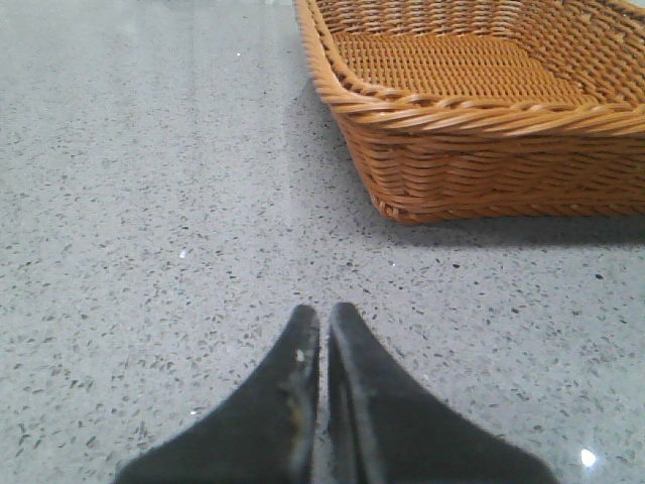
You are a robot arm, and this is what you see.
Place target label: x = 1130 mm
**Farther one, the spot at <341, 373> or the spot at <607, 433>?**
the spot at <607, 433>

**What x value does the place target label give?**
1130 mm

**Tell me the distance from the camera to the brown wicker basket at <484, 121>. Give it in inches. A rough figure will do.**
7 inches

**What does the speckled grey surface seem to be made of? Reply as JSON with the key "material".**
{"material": "stone, possibly granite"}

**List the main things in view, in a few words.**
Woven brown basket, speckled grey surface, dark gripper tips

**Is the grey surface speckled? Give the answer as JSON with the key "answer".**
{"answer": "yes"}

